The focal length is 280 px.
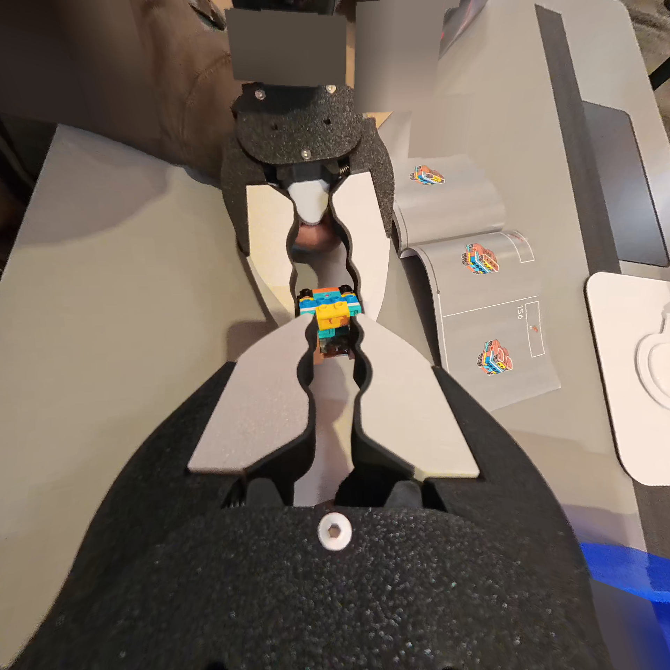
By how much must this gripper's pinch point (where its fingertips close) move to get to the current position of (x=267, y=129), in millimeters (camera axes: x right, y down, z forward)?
(-38, -107, 14)

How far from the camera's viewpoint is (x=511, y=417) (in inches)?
10.59

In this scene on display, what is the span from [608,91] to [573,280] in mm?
349

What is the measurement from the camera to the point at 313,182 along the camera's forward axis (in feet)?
0.592

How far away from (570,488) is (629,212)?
0.362 metres

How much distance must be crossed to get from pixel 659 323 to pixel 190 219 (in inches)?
20.56

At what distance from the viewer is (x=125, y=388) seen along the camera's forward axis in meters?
0.216

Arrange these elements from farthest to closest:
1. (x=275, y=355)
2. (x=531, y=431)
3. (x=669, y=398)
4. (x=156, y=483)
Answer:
(x=669, y=398)
(x=531, y=431)
(x=275, y=355)
(x=156, y=483)

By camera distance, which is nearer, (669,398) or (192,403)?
(192,403)

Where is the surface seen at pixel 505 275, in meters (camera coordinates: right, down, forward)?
(0.163, -0.057, 0.268)

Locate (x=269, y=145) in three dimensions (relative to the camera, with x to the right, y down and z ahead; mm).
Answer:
(-37, -106, 158)

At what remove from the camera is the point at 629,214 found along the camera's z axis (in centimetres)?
36.7

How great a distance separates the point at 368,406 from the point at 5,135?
14.86 inches

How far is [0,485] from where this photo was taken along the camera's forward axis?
0.189 metres

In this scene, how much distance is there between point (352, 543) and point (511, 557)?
27mm

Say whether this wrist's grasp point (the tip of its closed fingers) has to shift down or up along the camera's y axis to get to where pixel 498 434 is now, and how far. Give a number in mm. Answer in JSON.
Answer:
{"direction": "down", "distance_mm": 34}

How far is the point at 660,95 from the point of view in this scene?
196.7cm

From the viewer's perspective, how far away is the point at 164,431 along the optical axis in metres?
0.071

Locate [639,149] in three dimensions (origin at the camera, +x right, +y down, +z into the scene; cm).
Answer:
(43.7, -26.6, 40.4)

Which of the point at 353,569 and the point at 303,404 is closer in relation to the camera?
the point at 353,569

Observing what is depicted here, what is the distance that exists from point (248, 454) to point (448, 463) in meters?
0.047

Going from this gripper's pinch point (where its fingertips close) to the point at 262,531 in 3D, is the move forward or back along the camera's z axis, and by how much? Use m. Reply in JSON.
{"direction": "back", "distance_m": 0.095}

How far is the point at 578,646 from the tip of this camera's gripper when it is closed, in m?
0.122

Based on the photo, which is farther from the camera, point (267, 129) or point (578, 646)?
point (267, 129)

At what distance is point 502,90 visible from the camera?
1.249 feet

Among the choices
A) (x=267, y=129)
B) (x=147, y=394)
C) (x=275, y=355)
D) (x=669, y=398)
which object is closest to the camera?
(x=275, y=355)

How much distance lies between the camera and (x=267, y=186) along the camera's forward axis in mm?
161
